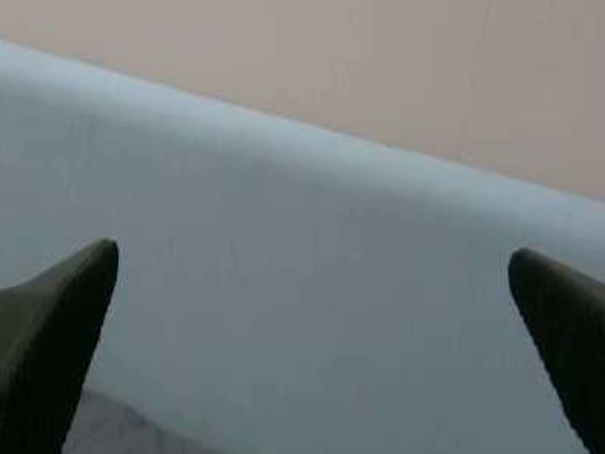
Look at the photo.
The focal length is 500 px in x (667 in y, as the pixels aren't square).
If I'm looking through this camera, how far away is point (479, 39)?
The camera is separated from point (479, 39) by 72.3 centimetres.
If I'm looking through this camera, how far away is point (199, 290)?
The camera is separated from point (199, 290) by 71.6 centimetres.
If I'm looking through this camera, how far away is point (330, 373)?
The camera is separated from point (330, 373) by 69.8 centimetres.
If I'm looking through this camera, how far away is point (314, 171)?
The camera is separated from point (314, 171) by 67.7 centimetres.
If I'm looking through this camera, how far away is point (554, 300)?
The camera is separated from point (554, 300) by 12.2 centimetres.
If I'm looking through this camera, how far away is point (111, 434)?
The camera is separated from point (111, 434) by 66.2 centimetres.
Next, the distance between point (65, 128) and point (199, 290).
The 3D distance between point (65, 128) and point (199, 290) comes to 26.6 centimetres.
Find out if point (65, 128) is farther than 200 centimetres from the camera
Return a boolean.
false
